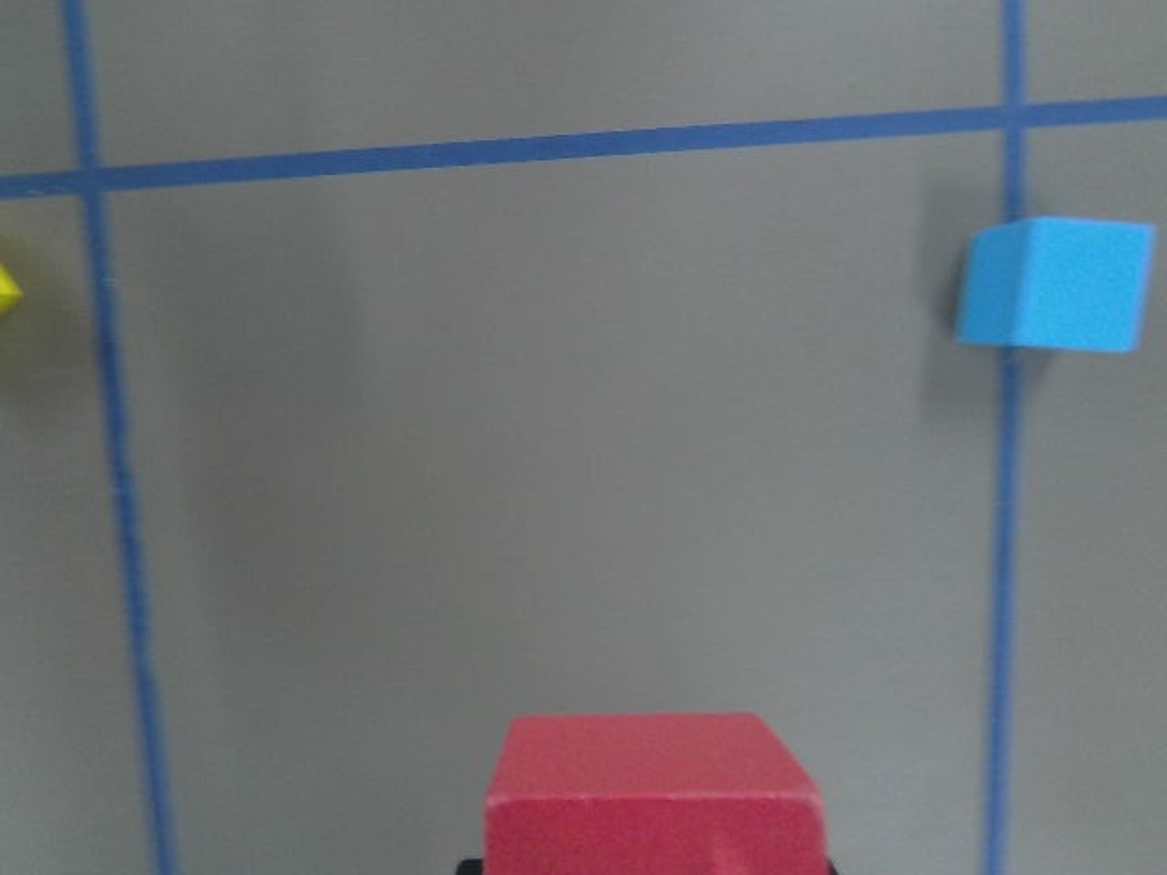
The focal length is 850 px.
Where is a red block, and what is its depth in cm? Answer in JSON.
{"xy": [622, 793], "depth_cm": 12.8}
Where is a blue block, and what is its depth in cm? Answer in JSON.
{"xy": [1060, 283], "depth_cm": 32.8}
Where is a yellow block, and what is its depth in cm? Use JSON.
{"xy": [10, 292], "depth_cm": 36.5}
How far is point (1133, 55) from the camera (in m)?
0.367
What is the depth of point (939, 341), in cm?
38.2
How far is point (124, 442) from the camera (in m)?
0.381
